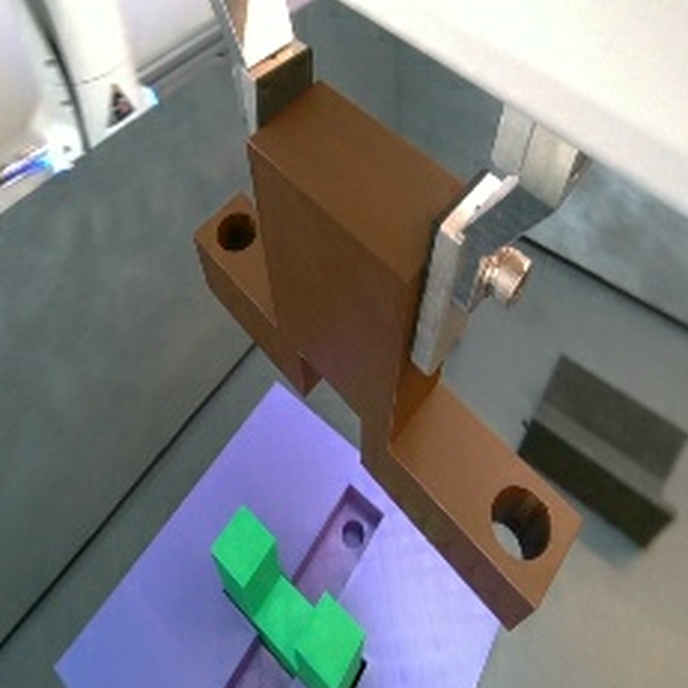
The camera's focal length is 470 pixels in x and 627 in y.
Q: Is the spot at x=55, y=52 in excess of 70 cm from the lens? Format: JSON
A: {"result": false}
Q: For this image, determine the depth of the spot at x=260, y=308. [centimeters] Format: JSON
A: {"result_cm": 22.2}
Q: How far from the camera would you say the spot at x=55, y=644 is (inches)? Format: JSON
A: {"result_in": 14.1}
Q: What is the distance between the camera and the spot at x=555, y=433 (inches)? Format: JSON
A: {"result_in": 16.3}
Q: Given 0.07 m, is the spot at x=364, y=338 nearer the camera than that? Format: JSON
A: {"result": false}
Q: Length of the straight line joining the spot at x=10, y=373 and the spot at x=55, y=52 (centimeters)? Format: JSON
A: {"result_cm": 28.9}
